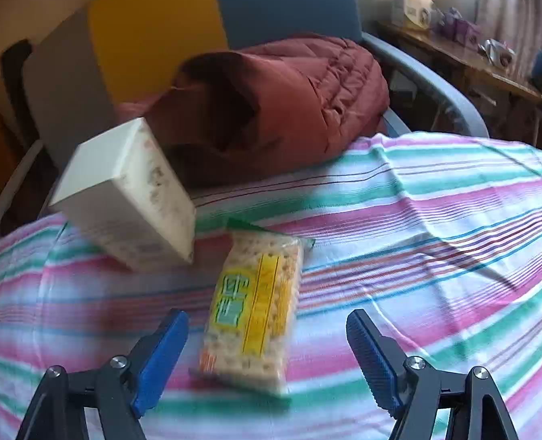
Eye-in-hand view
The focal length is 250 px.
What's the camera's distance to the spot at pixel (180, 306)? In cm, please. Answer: 15.2
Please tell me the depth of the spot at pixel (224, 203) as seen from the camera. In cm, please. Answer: 19.7
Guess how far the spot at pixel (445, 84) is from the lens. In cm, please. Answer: 34.1
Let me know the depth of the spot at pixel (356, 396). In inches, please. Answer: 4.3
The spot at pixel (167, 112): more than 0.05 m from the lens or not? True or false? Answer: true
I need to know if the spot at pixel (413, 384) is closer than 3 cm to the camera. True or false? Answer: false
